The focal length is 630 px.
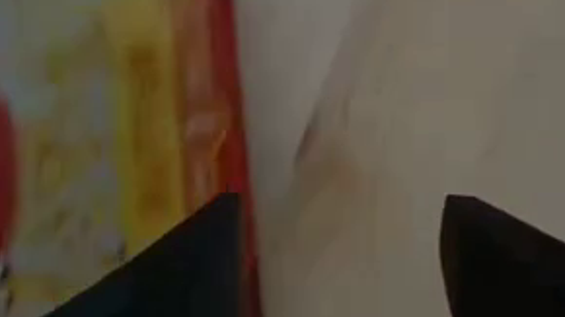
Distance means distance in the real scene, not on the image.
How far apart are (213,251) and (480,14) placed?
112mm

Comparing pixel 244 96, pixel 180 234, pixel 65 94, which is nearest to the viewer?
pixel 180 234

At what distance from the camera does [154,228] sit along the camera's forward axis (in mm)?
135

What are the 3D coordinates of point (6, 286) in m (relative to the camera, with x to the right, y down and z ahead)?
(-0.055, 0.025, 0.129)

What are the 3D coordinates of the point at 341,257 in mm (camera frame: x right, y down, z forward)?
(15, 24, 159)

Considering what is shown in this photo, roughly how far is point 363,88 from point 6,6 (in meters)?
0.083

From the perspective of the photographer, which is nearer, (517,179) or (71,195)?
(71,195)

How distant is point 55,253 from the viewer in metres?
0.130

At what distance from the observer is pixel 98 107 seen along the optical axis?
0.130 metres

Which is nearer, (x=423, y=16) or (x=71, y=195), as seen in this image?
(x=71, y=195)

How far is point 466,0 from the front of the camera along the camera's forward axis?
160 millimetres

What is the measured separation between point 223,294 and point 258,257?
0.066 m

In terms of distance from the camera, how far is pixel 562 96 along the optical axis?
169 mm

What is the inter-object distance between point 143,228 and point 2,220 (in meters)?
0.027

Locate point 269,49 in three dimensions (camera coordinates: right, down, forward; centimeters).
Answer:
(-0.3, -2.6, 15.0)

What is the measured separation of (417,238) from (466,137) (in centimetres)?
2.9

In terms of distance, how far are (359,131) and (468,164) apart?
3.1cm

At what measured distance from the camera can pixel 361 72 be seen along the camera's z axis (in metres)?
0.156

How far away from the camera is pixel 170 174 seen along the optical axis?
13.5 cm

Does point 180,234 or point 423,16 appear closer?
point 180,234

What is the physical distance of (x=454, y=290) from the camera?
9.9 centimetres

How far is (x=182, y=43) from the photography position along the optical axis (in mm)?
133

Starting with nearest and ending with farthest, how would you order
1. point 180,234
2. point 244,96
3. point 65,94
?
point 180,234
point 65,94
point 244,96
